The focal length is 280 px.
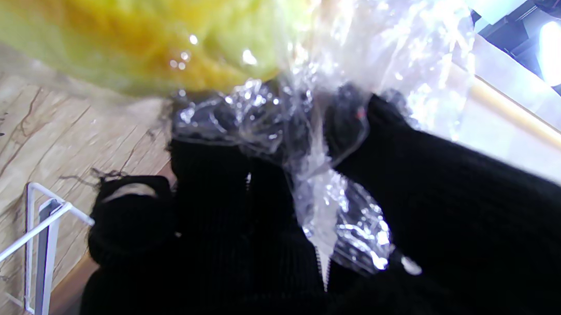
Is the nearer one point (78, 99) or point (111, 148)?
point (78, 99)

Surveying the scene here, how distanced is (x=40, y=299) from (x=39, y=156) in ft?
0.649

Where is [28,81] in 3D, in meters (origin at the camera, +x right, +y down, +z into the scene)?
(-0.120, -0.036, 0.125)

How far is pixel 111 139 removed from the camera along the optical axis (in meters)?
0.236

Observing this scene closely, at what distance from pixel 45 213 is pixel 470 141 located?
947 mm

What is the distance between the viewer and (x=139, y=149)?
0.309 meters

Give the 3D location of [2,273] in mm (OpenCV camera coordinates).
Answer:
(-223, 93, 207)

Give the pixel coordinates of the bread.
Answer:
[147,33]

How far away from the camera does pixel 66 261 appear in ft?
1.026

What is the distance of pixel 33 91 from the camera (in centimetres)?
13.1

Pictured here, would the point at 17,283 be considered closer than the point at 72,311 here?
Yes

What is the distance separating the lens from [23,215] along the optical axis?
185 millimetres

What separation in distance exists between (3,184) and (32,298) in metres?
0.224

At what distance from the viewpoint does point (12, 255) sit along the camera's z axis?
0.672ft

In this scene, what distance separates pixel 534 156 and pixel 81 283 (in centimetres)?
117.7

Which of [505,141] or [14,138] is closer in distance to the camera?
[14,138]

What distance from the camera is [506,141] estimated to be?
87.7 centimetres

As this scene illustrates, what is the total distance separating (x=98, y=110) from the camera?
0.189m
